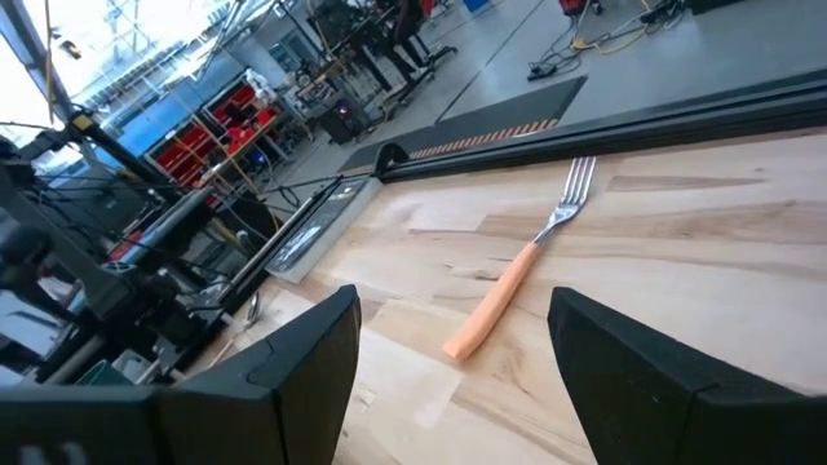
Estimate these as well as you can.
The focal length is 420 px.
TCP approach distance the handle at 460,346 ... 0.15 metres
